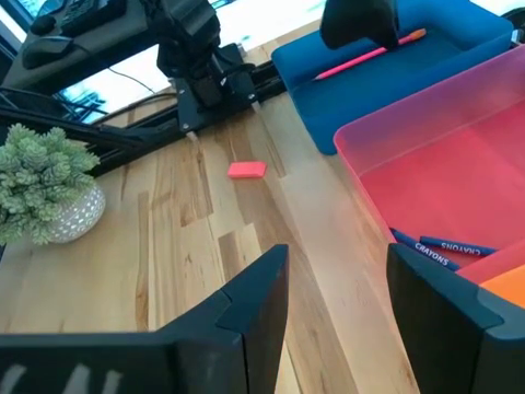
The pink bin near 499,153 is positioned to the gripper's right.
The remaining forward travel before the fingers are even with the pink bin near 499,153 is 26.5cm.
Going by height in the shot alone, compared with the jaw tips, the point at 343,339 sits lower.
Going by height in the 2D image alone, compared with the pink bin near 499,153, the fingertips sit lower.
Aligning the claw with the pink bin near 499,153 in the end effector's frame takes 18.8cm right and 3.0cm down.
